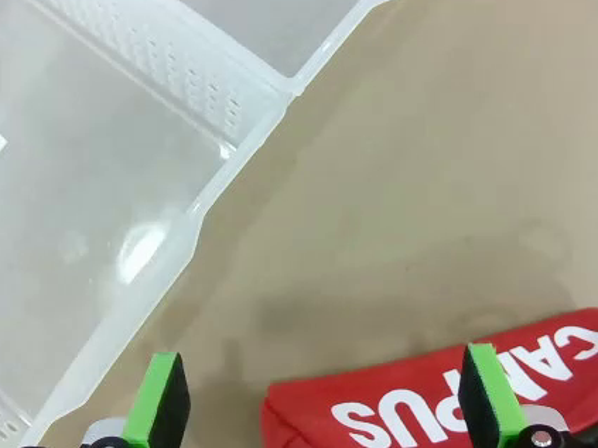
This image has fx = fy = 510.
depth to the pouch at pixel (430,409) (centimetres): 23
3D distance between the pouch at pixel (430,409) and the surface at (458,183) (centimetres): 13
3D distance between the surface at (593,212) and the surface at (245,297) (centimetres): 22
